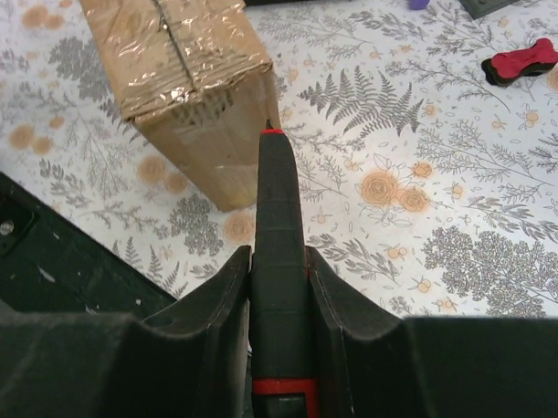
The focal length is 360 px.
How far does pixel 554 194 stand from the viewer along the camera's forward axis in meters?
0.39

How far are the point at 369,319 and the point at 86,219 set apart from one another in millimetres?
471

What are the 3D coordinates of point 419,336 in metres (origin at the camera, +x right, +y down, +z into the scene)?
(0.013, 0.012, 0.034)

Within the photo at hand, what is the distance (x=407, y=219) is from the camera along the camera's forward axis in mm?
408

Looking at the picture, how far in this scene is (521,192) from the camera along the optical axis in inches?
15.69

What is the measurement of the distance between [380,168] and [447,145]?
0.09 metres

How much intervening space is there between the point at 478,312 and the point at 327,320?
365 millimetres

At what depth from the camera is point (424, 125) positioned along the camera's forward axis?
43.6 cm

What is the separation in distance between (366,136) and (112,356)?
0.44 meters

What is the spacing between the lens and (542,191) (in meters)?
0.40

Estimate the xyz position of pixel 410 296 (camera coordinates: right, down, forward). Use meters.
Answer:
(0.142, 0.094, 0.384)

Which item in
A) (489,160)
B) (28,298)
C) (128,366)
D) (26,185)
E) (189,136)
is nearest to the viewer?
(128,366)

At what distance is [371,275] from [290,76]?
0.28 m

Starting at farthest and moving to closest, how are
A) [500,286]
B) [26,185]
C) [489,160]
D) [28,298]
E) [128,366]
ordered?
[26,185] > [28,298] > [489,160] > [500,286] > [128,366]

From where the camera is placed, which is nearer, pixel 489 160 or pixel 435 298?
pixel 435 298

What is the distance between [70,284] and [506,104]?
1.900 feet

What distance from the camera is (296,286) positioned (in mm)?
114

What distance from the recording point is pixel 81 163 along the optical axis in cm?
48.8

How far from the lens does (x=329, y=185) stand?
1.416 feet

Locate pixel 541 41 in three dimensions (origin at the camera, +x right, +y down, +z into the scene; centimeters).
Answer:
(31.3, -20.0, 42.2)

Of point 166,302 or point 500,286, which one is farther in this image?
point 166,302

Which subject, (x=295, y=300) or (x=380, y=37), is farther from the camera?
(x=380, y=37)

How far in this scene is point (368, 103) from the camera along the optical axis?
0.46 metres
